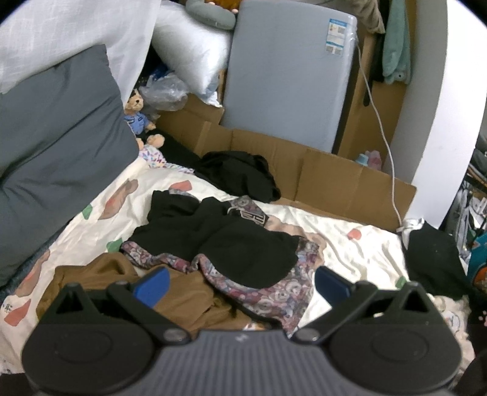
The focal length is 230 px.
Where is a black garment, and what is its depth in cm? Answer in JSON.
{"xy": [240, 174], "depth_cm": 77.2}
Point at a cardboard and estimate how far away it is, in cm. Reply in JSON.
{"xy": [320, 183], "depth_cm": 80.7}
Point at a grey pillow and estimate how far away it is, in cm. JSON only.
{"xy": [66, 139], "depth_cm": 43.6}
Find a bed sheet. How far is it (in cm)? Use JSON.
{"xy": [359, 252], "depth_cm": 61.9}
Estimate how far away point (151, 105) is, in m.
0.770
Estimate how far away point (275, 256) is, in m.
0.514
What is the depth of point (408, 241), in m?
0.643
